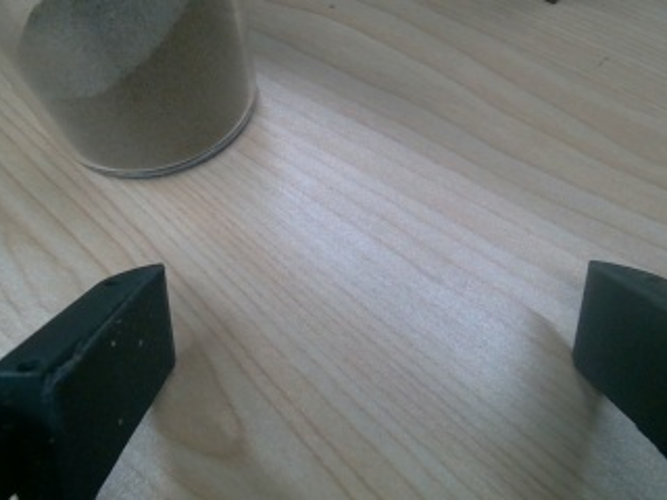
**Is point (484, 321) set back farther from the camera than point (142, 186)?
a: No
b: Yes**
a

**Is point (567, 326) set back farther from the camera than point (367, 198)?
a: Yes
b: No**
b

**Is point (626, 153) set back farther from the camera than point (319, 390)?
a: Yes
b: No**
a

